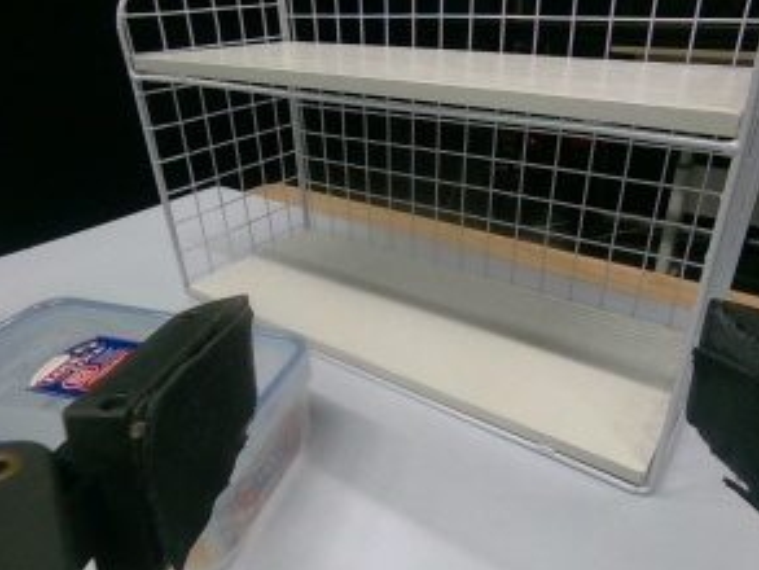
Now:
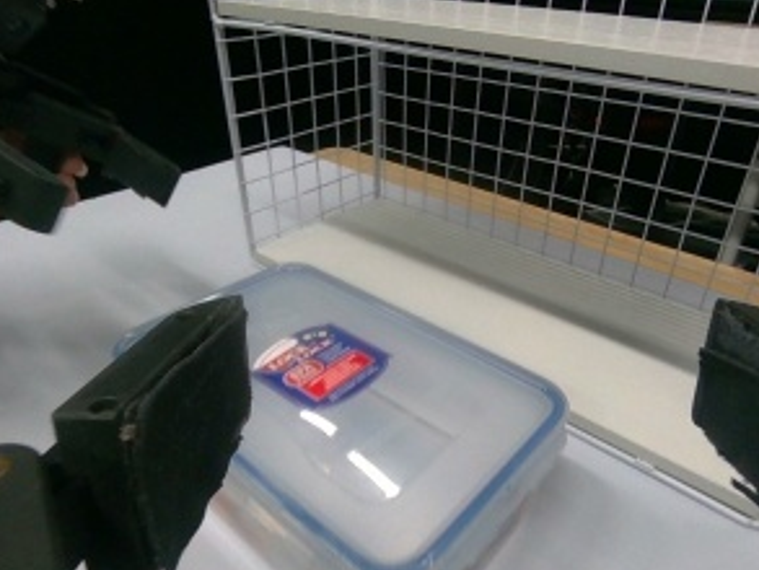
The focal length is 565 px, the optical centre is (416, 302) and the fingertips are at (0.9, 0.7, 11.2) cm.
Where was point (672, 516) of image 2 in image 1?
[560, 490]
